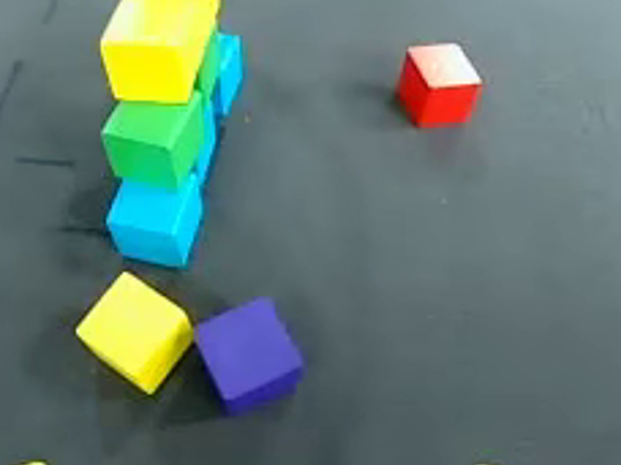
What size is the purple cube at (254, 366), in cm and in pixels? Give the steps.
Physical size: about 3.5 cm
Edges: (231, 308), (268, 399)
Size in the image = sqrt((268 - 231)^2 + (399 - 308)^2) = 98 px
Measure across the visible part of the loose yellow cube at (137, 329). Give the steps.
Physical size: about 3.3 cm
Edges: (109, 369), (162, 296)
Size in the image = sqrt((162 - 109)^2 + (369 - 296)^2) = 90 px
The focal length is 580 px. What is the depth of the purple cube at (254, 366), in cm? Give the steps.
Distance from the camera = focal length * physical size / size in the image = 580 * 3.5 / 98 = 20.7 cm
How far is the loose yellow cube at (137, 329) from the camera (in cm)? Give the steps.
Distance from the camera = focal length * physical size / size in the image = 580 * 3.3 / 90 = 21.3 cm
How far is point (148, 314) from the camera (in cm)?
20.6
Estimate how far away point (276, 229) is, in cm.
25.4
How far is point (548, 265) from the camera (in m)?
0.245
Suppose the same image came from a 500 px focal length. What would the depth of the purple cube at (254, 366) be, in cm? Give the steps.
Distance from the camera = focal length * physical size / size in the image = 500 * 3.5 / 98 = 17.9 cm
